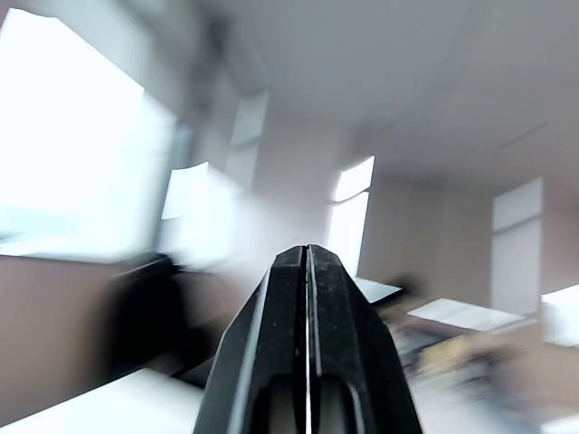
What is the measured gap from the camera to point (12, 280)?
94.6 centimetres

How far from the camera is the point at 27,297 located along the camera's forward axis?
99.6 centimetres

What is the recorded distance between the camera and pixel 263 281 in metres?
0.071

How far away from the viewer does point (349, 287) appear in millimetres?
68

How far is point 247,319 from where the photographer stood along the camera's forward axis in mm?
63

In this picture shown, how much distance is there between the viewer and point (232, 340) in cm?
6.0

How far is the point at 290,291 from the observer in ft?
0.220

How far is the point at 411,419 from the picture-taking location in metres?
0.049

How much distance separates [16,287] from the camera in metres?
0.961
